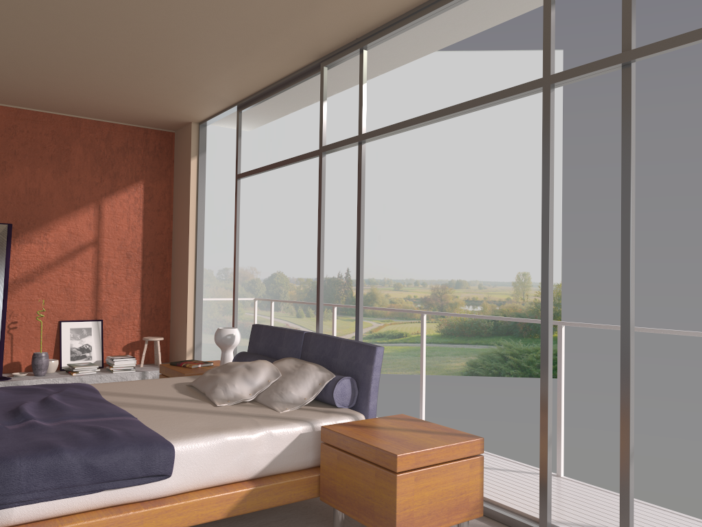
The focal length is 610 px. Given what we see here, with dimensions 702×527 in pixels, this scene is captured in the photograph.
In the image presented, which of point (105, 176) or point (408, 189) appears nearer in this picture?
point (105, 176)

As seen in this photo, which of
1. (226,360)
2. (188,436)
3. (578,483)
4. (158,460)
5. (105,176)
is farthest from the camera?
(105,176)

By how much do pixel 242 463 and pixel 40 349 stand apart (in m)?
4.34

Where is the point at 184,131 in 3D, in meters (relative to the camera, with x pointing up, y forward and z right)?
(1.60, 7.36, -2.02)

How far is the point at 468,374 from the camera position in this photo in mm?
23513

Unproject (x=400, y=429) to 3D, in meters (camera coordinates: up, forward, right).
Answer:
(-0.86, 3.16, 0.25)

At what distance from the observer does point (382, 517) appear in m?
2.76

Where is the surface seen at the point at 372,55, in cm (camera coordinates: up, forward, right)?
(169, 494, 18)

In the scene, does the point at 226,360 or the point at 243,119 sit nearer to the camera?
the point at 226,360

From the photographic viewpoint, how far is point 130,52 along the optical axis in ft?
16.3

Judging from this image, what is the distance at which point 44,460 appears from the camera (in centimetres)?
251

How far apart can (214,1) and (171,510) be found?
312 centimetres

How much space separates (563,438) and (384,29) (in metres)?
3.06

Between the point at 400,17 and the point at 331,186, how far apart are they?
19995 mm

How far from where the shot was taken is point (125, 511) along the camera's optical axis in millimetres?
2663

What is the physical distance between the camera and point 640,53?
278 centimetres

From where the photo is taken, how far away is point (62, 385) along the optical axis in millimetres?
4074

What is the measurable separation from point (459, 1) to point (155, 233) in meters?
4.96

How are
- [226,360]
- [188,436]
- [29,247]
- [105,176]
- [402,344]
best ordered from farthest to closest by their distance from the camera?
[402,344] → [105,176] → [29,247] → [226,360] → [188,436]

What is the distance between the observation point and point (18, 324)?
260 inches

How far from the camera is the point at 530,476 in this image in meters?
3.96

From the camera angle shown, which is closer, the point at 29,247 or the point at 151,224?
the point at 29,247

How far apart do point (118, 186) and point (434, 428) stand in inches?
215
